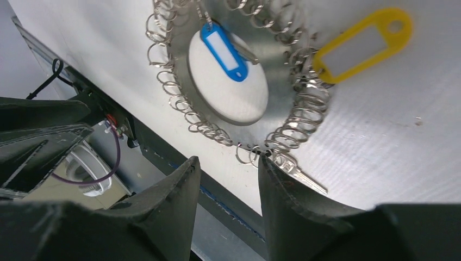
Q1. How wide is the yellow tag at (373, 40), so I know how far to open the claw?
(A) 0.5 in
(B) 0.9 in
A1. B

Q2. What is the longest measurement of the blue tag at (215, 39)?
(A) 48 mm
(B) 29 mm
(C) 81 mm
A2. A

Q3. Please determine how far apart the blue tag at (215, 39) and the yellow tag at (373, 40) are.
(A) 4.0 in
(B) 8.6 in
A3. A

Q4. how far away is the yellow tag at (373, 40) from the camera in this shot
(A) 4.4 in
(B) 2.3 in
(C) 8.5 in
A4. A

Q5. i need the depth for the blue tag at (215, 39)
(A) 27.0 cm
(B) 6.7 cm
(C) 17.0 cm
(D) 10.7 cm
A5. C

